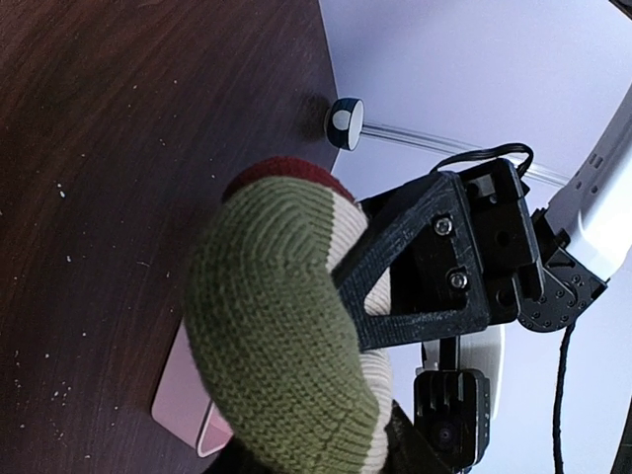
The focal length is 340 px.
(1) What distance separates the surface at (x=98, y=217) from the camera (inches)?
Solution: 8.9 in.
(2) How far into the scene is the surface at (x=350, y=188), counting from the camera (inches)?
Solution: 32.7 in.
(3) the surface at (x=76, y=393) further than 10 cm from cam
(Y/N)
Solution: Y.
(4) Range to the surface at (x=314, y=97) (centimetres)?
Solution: 58.6 cm.
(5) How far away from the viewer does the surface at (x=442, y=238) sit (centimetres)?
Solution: 12.0 cm.
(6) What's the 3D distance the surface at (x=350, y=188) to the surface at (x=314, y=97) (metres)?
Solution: 0.294 m.
